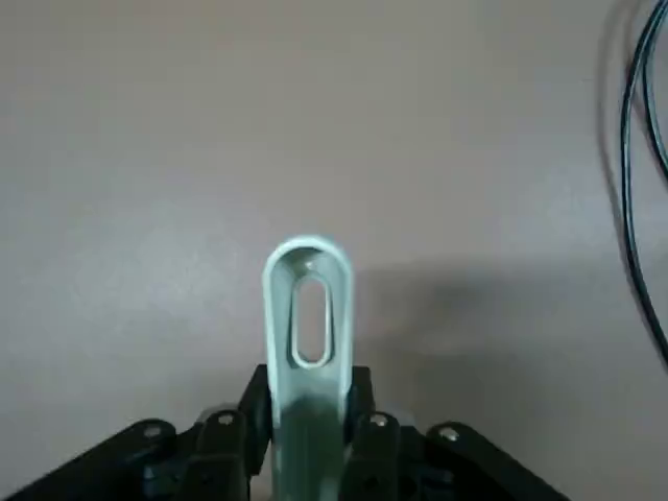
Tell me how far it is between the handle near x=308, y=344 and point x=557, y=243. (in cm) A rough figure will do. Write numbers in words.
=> Eighteen centimetres
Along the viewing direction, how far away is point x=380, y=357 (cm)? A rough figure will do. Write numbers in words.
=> Twenty-seven centimetres
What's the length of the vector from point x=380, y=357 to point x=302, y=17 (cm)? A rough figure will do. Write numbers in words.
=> Twenty-five centimetres
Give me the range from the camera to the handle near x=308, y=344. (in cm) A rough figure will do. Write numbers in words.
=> Twenty-seven centimetres
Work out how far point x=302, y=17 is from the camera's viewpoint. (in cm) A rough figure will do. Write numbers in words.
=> Twenty-nine centimetres
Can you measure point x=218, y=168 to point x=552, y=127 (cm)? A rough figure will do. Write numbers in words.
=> Twenty-four centimetres
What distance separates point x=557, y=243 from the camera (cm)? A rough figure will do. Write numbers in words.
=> Twenty-eight centimetres
